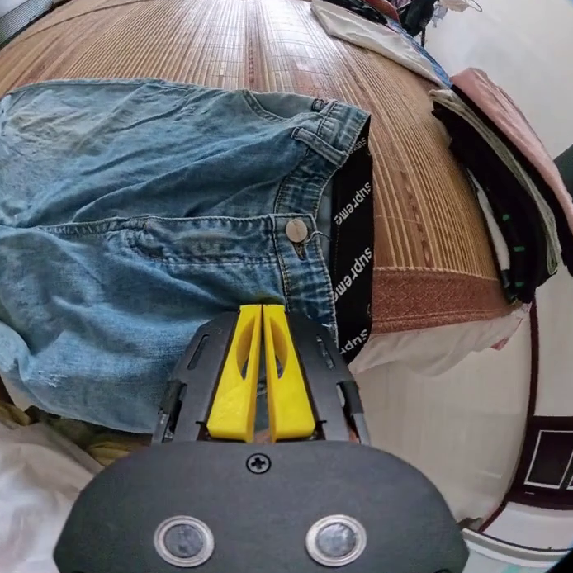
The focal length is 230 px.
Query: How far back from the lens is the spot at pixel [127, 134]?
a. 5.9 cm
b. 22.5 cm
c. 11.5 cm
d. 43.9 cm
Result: b
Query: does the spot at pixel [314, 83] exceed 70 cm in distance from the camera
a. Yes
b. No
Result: b
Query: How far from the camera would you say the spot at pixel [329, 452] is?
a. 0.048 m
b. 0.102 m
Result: a
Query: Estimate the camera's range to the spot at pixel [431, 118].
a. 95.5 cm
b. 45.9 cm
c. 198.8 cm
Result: b
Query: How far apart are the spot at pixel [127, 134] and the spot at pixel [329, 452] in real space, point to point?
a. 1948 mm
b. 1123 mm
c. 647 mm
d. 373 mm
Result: d
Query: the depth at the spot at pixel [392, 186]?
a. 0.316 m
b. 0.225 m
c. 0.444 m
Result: a
